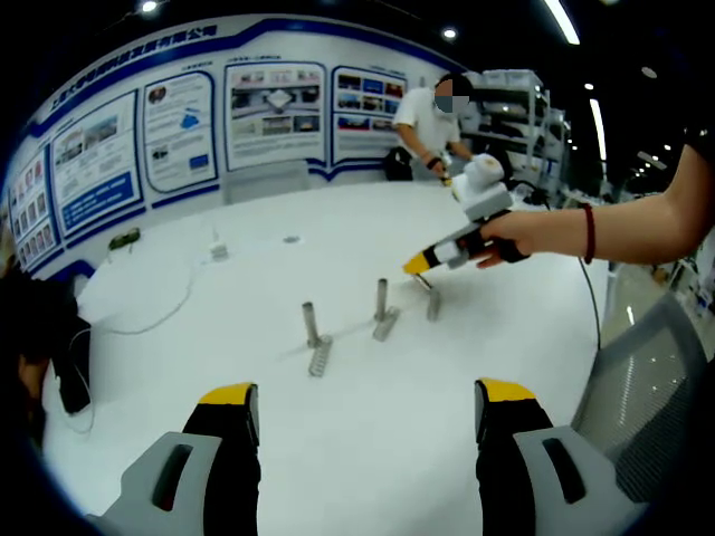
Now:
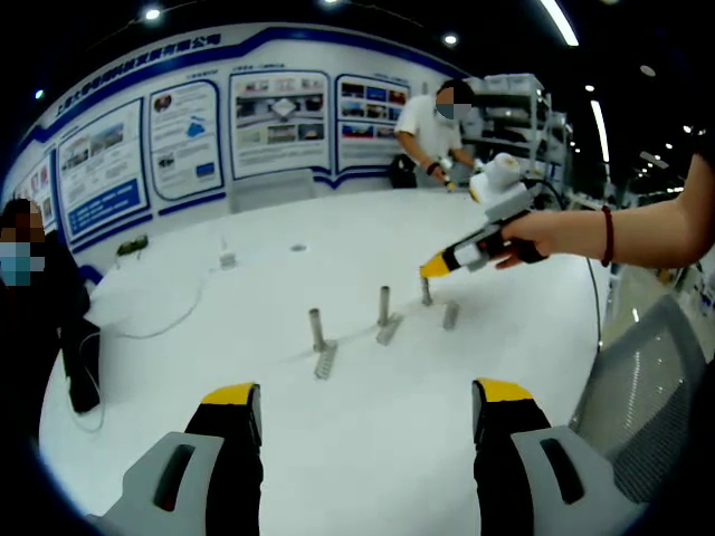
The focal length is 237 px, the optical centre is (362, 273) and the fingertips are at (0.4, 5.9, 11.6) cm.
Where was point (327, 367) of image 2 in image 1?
[321, 363]
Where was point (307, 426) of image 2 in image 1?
[302, 425]
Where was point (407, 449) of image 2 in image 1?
[405, 449]
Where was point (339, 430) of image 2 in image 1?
[335, 430]
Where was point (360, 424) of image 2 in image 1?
[357, 424]
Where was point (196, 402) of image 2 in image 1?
[193, 403]
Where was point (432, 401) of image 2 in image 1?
[431, 399]
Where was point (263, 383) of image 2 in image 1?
[260, 383]
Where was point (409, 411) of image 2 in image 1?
[407, 410]
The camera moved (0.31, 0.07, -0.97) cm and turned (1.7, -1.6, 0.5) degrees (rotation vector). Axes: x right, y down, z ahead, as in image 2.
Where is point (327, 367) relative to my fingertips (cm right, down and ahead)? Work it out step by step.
In image 1: (321, 363)
Lens distortion: small
Without the rotation = (321, 363) rotated by (-1.7, 1.6, -0.5) degrees = (328, 371)
Parallax in y = 371 - 367 = 4 px, too small to triangulate
Depth by eye ≈ 25.3 cm
Right of the camera ≈ -4.0 cm
Down from the camera ≈ 10.7 cm
Offset = (right, down, depth) - fingertips = (-4.0, 10.7, 25.3) - (0.4, 5.9, 11.6) = (-4.4, 4.8, 13.7) cm
Would closing now pinch that exact spot? no
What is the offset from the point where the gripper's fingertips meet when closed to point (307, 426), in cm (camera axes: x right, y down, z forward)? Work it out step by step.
In image 1: (302, 425)
Lens distortion: too large to triangulate
Depth by eye ≈ 18.7 cm
Right of the camera ≈ -5.1 cm
Down from the camera ≈ 14.5 cm
Offset = (right, down, depth) - fingertips = (-5.1, 14.5, 18.7) - (0.4, 5.9, 11.6) = (-5.5, 8.6, 7.1) cm
Would closing now pinch that exact spot? no
